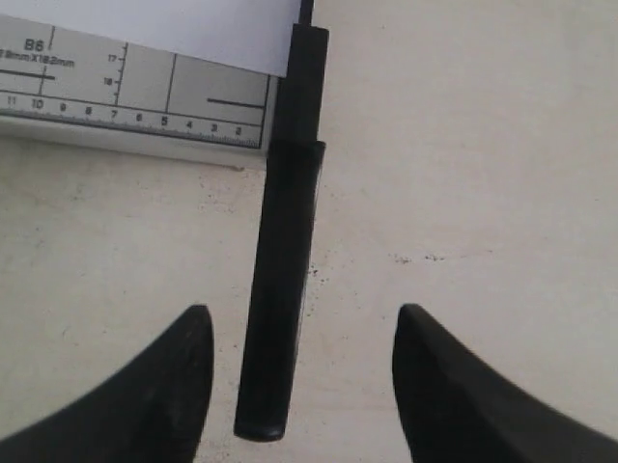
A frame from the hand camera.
Range to the blade handle seen at (x=281, y=290)? Use centimeters. Tell me briefly. Answer: Somewhere near 9.9 cm.
How far is the blade handle seen at (x=281, y=290) laterally from where the fingertips are? Use centimeters. Tell me briefly. Answer: I'd say 0.5 cm to the left.
